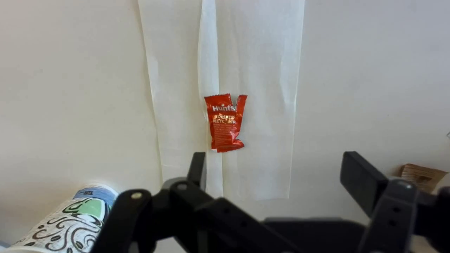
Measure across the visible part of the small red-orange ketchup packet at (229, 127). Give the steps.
Real size ≈ 6.7 cm
Edges: (225, 93), (232, 150)
Size in the image = sqrt((232 - 225)^2 + (150 - 93)^2) = 57 px
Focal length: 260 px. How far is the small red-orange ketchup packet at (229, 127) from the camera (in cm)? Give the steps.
Distance from the camera = focal length * real size / size in the image = 260 * 6.7 / 57 = 30.6 cm
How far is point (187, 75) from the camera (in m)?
0.27
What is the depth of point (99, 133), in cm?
29.8
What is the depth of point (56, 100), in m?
0.28
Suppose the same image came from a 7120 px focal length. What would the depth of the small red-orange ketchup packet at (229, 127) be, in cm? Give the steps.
Distance from the camera = focal length * real size / size in the image = 7120 * 6.7 / 57 = 836.9 cm
